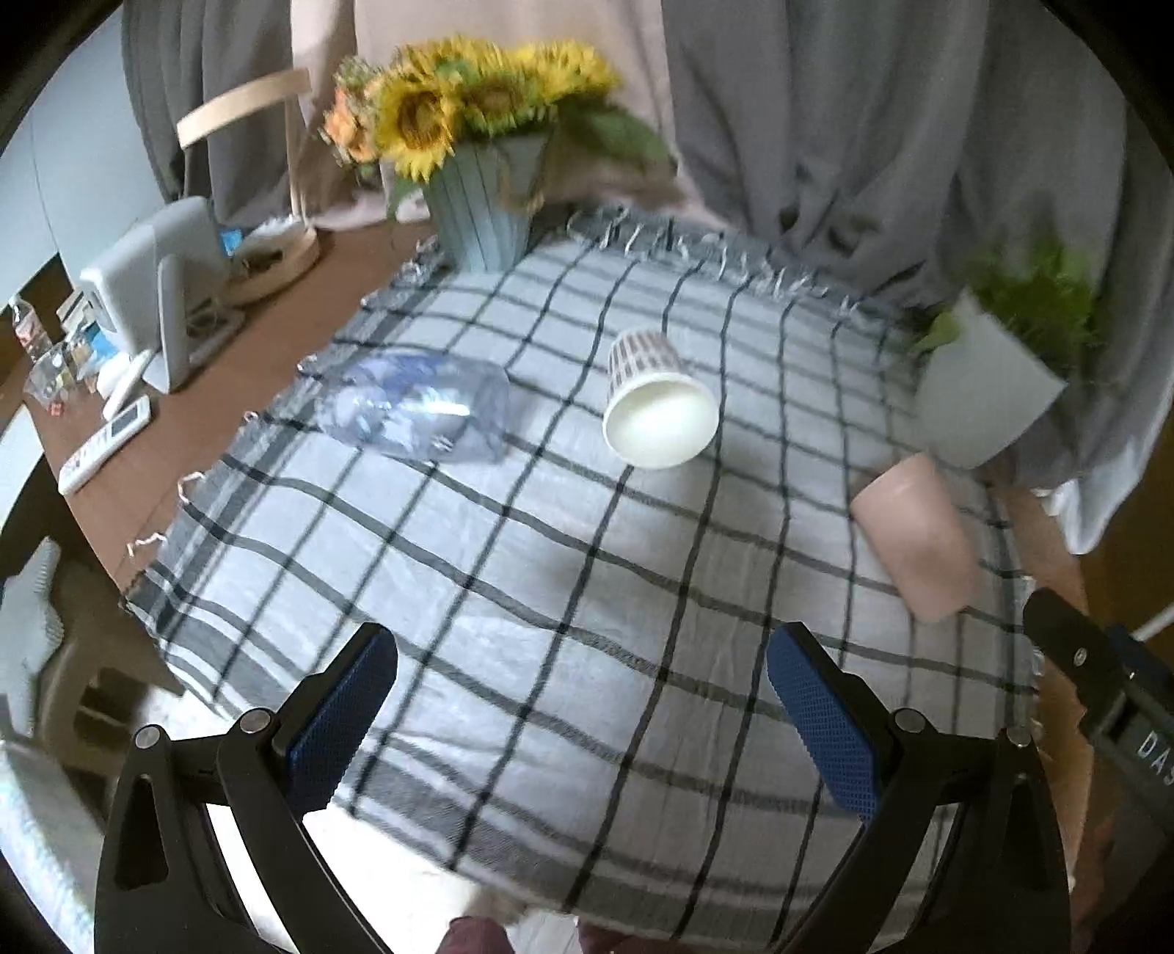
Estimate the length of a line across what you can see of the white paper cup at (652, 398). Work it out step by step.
True size ≈ 6.5 cm
Edges: (604, 438), (685, 372)
Size in pixels = √((685 - 604)² + (438 - 372)²) = 104 px
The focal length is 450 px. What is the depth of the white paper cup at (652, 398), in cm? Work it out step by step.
Distance = focal length × true size / size in pixels = 450 × 6.5 / 104 = 28.1 cm
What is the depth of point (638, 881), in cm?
16.1
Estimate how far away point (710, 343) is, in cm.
39.2
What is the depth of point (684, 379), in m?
0.255
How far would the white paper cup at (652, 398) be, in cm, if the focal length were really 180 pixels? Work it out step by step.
Distance = focal length × true size / size in pixels = 180 × 6.5 / 104 = 11.2 cm
